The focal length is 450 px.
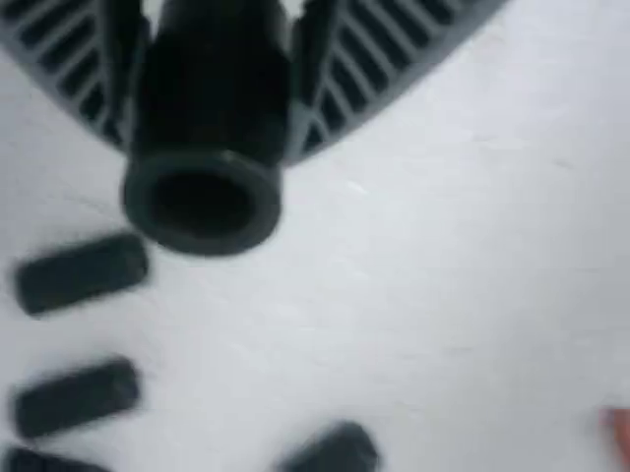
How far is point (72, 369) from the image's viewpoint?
0.860ft

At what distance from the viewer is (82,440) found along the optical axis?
0.804 feet

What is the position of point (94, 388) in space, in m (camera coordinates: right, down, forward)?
(-0.121, 0.090, 0.253)

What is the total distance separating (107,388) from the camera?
0.825ft

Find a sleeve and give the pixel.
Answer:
(205, 167)

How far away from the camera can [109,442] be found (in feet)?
0.79

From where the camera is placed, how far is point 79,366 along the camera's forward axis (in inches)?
10.32

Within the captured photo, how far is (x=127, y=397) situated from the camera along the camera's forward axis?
247 mm

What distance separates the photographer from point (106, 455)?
0.785ft

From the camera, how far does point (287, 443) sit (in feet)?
0.74
